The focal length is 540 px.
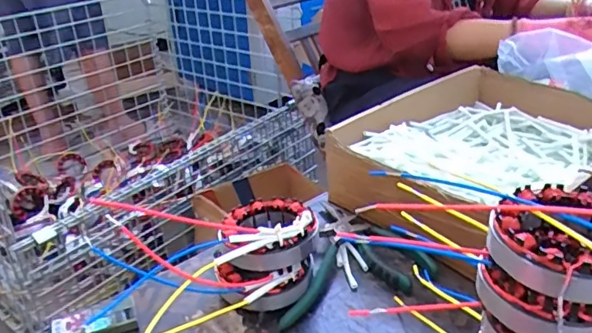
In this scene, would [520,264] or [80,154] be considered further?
[80,154]

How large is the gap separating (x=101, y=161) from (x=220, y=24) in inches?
20.51

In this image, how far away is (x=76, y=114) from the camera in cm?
176.0

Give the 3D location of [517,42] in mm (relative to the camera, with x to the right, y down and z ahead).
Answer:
(303, -169, 720)

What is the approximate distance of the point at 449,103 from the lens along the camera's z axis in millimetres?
720

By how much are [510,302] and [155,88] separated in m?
1.690

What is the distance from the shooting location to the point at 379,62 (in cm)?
106.3

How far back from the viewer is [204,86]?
1.597 m

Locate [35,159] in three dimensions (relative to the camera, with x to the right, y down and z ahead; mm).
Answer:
(-737, -20, 1554)

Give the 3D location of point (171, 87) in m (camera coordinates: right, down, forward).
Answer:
(-0.428, -0.272, 1.868)

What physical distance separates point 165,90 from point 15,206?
0.667 metres

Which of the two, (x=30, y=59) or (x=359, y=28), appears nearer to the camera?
(x=359, y=28)

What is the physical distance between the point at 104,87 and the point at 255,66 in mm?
515

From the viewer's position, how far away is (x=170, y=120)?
1.798 metres

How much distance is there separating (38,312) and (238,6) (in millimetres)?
891

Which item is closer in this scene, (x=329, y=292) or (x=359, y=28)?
(x=329, y=292)

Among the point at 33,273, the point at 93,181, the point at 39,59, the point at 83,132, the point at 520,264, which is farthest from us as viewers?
the point at 83,132

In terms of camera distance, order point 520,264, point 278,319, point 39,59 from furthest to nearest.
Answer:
point 39,59 → point 278,319 → point 520,264

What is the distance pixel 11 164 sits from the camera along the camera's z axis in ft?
4.942

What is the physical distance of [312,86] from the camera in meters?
1.135

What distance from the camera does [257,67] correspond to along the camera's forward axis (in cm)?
148.6

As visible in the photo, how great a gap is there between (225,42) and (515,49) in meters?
0.908

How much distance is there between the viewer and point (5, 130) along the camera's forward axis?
1.568 meters
